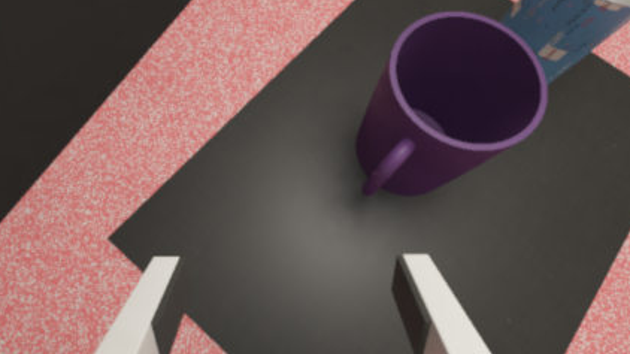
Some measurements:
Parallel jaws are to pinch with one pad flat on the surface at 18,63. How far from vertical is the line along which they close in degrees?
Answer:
90
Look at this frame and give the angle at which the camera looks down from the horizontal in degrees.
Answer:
70
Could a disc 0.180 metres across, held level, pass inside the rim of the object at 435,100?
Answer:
nope
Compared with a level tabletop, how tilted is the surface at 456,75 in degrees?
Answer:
88
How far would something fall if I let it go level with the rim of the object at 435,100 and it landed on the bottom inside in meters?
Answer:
0.106
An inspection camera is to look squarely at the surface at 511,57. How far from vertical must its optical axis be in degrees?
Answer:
90
